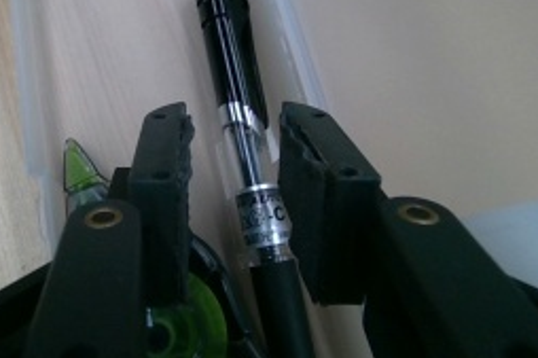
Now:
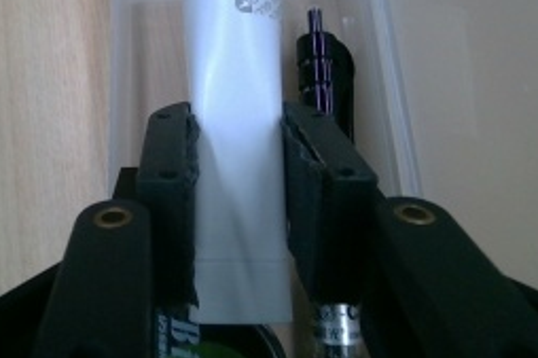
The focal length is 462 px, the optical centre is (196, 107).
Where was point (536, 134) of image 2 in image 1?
[408, 48]
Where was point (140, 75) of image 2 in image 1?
[43, 31]
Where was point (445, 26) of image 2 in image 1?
out of view
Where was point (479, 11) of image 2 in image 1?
out of view
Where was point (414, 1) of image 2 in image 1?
out of view
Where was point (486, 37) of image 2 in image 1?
out of view
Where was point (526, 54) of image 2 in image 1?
out of view
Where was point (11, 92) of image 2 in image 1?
out of view
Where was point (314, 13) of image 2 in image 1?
out of view
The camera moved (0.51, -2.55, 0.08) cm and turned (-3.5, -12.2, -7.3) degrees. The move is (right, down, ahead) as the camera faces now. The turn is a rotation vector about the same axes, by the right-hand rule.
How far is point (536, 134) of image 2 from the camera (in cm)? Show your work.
Same point in image 1: (408, 48)
Lens distortion: small
Corrected for the turn = (408, 48) rotated by (3.5, 12.2, 7.3) degrees = (554, 47)
Disparity in y = 47 - 134 = -87 px
Pixels from centre = 47 - 107 = -60 px
Depth = (focal length * move down - pixels from centre * move ahead) / disparity = (462 * (-2.55) - (-60) * 0.08) / (-87) = (-1178.1 - (-4.8)) / (-87) = -1173.3 / (-87) = 13.5 cm
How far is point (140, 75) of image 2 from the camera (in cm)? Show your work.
Same point in image 1: (43, 31)
Lens distortion: small
Corrected for the turn = (43, 31) rotated by (3.5, 12.2, 7.3) degrees = (157, -7)
Disparity in y = -7 - 75 = -82 px
Pixels from centre = -7 - 107 = -114 px
Depth = (focal length * move down - pixels from centre * move ahead) / disparity = (462 * (-2.55) - (-114) * 0.08) / (-82) = (-1178.1 - (-9.12)) / (-82) = -1168.98 / (-82) = 14.3 cm
